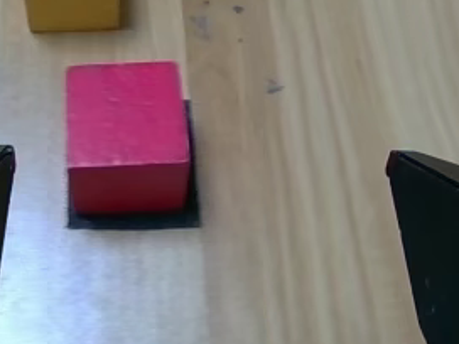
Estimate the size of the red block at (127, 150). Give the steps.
True size ≈ 5.4 cm
Edges: (123, 63), (131, 213)
Size in pixels = √((131 − 123)² + (213 − 63)²) = 150 px
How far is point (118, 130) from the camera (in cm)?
22.0
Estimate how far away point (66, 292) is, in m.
0.23
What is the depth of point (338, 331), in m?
0.22
